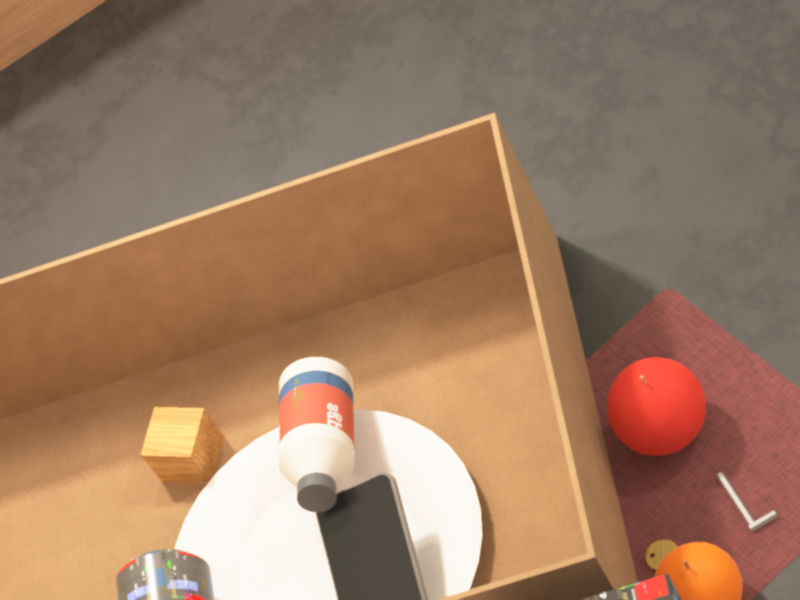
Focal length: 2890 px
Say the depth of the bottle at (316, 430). 7.2 feet.
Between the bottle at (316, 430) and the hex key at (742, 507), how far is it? 1.1 feet.
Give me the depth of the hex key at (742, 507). 7.0 feet.
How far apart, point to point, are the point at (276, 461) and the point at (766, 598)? 1.4 feet.
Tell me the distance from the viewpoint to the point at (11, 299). 7.5 feet.
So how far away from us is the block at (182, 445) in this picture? 7.5 feet.
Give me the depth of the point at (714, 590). 6.7 feet.
